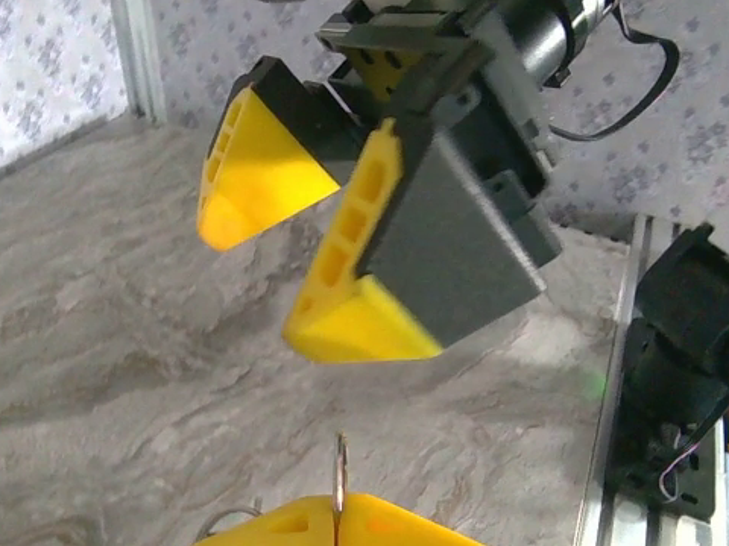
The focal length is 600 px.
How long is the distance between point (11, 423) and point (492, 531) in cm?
35.5

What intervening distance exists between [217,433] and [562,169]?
52.9 cm

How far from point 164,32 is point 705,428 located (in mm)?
835

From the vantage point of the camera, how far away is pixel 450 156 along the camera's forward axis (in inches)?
5.38

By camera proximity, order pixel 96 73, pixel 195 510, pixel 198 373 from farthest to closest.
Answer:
1. pixel 96 73
2. pixel 198 373
3. pixel 195 510

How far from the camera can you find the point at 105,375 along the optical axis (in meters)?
0.467

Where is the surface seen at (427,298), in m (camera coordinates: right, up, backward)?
(0.015, -0.006, -0.148)

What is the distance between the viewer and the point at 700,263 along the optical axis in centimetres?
40.2

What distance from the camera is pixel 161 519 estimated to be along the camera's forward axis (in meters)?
0.373

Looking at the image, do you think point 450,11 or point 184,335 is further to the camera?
point 184,335

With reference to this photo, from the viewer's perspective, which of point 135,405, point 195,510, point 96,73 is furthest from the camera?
point 96,73

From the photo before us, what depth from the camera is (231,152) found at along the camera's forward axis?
0.236m

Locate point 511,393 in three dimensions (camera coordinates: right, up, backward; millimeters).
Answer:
(119, -99, -488)

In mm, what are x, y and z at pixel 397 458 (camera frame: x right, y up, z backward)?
(23, -135, -427)

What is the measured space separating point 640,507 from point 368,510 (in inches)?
15.93

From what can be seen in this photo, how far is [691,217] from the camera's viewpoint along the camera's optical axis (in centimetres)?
71.8

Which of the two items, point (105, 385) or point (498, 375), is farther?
point (498, 375)

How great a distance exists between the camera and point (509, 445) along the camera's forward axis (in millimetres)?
446

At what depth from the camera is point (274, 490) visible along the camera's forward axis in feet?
1.304

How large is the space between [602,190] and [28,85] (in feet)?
2.399

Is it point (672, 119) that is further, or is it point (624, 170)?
point (624, 170)

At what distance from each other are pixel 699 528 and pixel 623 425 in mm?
84

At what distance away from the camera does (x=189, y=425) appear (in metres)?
0.435
